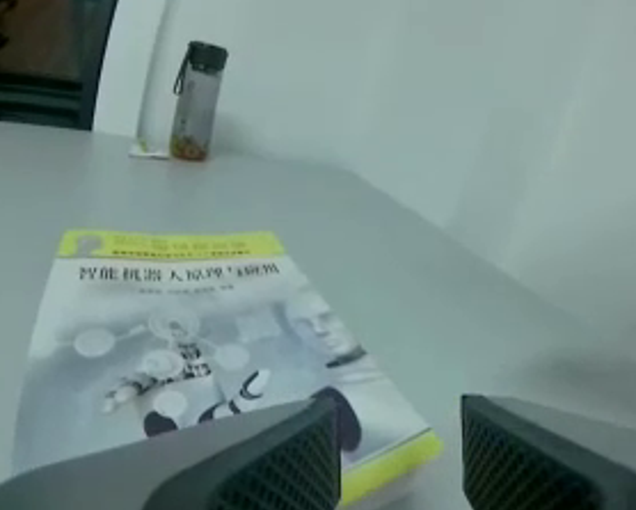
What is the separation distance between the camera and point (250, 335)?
0.724 ft

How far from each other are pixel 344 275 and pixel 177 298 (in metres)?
0.17

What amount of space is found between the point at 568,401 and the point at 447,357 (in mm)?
121

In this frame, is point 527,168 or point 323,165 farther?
point 323,165

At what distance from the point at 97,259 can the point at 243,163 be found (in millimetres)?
462

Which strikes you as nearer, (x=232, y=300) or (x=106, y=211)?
(x=232, y=300)

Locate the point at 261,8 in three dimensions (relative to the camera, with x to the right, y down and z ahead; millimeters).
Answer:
(-138, -510, 638)

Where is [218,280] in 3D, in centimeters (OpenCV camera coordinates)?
(-7.6, 1.9, 26.9)

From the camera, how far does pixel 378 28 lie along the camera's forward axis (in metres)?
0.74

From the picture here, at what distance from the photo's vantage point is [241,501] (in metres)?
0.08

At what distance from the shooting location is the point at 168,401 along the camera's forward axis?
6.42 inches

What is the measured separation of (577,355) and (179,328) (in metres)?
0.39

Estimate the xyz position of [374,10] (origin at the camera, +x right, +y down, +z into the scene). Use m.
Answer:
(0.110, -0.587, 0.711)

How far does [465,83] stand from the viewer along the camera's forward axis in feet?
1.87

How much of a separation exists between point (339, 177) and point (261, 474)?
29.15 inches

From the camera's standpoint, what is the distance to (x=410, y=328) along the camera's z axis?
296 millimetres

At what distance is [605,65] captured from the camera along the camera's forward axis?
1.655 feet

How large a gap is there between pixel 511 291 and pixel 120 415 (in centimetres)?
45.6

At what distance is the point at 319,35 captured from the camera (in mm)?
706

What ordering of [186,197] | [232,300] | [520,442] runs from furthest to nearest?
[186,197], [232,300], [520,442]

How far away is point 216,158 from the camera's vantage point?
2.158 ft

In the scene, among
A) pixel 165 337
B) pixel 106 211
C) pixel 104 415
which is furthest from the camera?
pixel 106 211

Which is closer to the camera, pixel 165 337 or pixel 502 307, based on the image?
pixel 165 337
